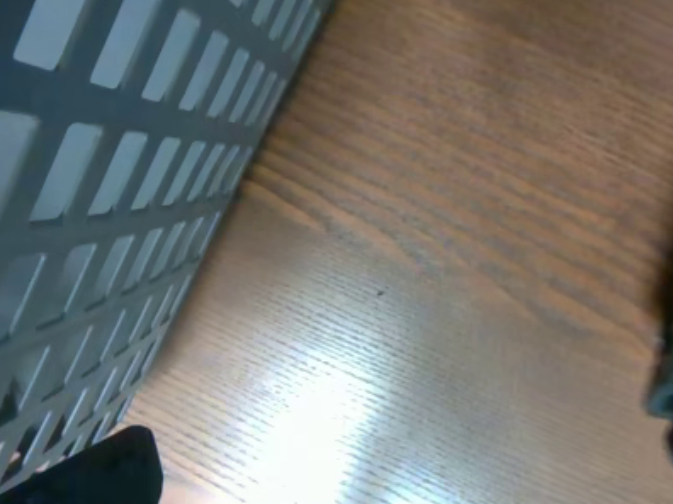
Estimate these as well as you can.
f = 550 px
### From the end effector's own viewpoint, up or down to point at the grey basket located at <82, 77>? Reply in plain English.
Up, in the camera frame.

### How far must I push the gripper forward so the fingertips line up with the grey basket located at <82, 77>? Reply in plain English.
I'd say 5.8 cm.

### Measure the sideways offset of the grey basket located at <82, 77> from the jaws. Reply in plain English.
Should be 7.5 cm left.

